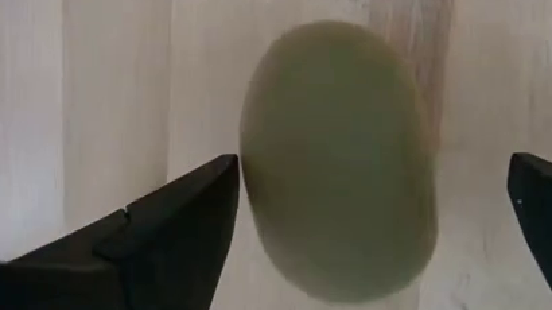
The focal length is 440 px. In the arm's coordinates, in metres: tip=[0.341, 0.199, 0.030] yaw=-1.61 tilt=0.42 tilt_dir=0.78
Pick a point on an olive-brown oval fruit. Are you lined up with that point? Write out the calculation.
Olive-brown oval fruit: at (335, 159)
Spot straight below the gripper: (372, 170)
Gap right in the picture ≈ -0.005 m
Gap up in the picture ≈ 0.005 m
Picture right, in the arm's axes = (cos(yaw), sin(yaw)) = (cos(-1.61), sin(-1.61)) = (-0.039, -0.999)
Picture up, in the arm's axes = (-sin(yaw), cos(yaw)) = (0.999, -0.039)
Move = gap right * picture right + gap up * picture up = -0.005 * (-0.039, -0.999) + 0.005 * (0.999, -0.039) = (0.005, 0.005) m
New position = tip + move = (0.341, 0.199) + (0.005, 0.005) = (0.346, 0.204) m
Length of the move = sqrt(0.005^2 + 0.005^2) = 0.007 m
Lined up (within 0.02 m)? 0.007 < 0.02, so yes
